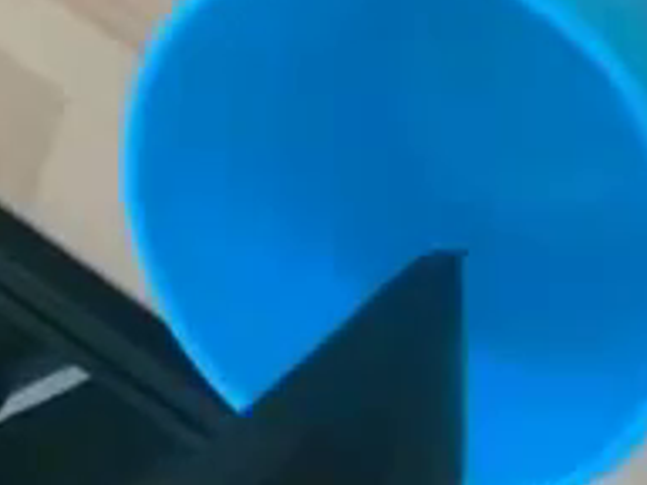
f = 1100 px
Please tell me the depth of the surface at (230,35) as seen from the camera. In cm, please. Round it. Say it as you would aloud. Sixteen centimetres
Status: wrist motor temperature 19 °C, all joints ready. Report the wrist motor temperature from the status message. 19 °C
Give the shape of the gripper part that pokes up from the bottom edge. Roughly triangular, with a pointed tip
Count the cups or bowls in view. One
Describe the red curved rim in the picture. The rim is blue, not red
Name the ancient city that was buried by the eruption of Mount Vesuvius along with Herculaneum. Pompeii was buried along with Herculaneum.
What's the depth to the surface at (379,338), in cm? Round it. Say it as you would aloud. Eight centimetres
